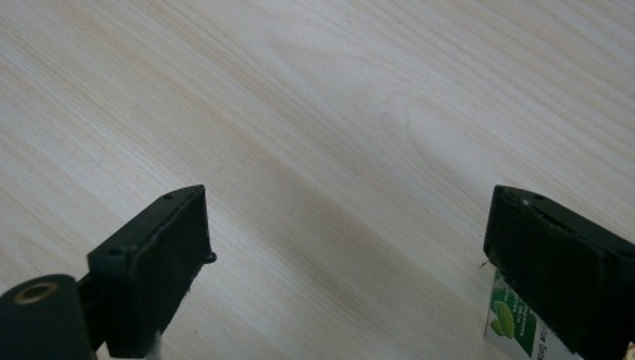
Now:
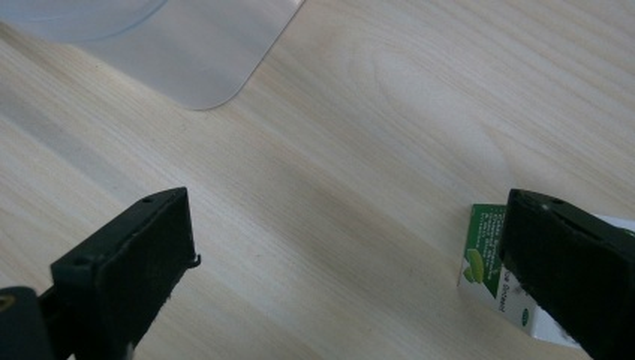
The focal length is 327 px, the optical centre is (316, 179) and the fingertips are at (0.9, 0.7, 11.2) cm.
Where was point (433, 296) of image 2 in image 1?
[460, 346]
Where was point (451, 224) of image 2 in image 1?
[477, 274]
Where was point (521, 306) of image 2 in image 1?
out of view
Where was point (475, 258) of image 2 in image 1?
[504, 311]
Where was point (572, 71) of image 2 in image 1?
[590, 133]
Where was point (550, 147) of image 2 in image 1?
[571, 204]
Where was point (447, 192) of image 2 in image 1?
[473, 244]
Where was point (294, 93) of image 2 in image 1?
[329, 141]
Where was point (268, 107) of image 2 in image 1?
[304, 152]
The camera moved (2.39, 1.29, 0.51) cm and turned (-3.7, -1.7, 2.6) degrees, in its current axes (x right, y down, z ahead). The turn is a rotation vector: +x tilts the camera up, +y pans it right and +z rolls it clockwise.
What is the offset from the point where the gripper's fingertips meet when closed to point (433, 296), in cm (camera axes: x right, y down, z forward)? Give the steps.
Match in image 1: (460, 346)
Lens distortion: small
Without the rotation = (460, 346) rotated by (3.7, 1.7, -2.6) degrees = (474, 316)
Disparity in x = 474 - 433 = 41 px
Pixels from centre = 474 - 316 = 158 px
Depth = (focal length * move right - pixels from centre * move ahead) / disparity = (327 * 2.39 - 158 * 0.51) / 41 = (781.53 - 80.58) / 41 = 700.95 / 41 = 17.1 cm
Right of the camera = (x - centre x) * depth / focal length = (433 - 316) * 17.1 / 327 = 6.1 cm
Down from the camera = (y - centre y) * depth / focal length = (296 - 179) * 17.1 / 327 = 6.1 cm
Offset = (right, down, depth) - fingertips = (6.1, 6.1, 17.1) - (0.9, 0.7, 11.2) = (5.2, 5.4, 5.9) cm
Between the fingers? no
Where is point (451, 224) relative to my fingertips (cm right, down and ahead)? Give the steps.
Match in image 1: (477, 274)
Lens distortion: small
Without the rotation = (477, 274) rotated by (3.7, 1.7, -2.6) degrees = (490, 245)
Disparity in x = 490 - 451 = 39 px
Pixels from centre = 490 - 316 = 174 px
Depth = (focal length * move right - pixels from centre * move ahead) / disparity = (327 * 2.39 - 174 * 0.51) / 39 = (781.53 - 88.74) / 39 = 692.79 / 39 = 17.8 cm
Right of the camera = (x - centre x) * depth / focal length = (451 - 316) * 17.8 / 327 = 7.3 cm
Down from the camera = (y - centre y) * depth / focal length = (224 - 179) * 17.8 / 327 = 2.4 cm
Offset = (right, down, depth) - fingertips = (7.3, 2.4, 17.8) - (0.9, 0.7, 11.2) = (6.4, 1.7, 6.6) cm
Between the fingers? no
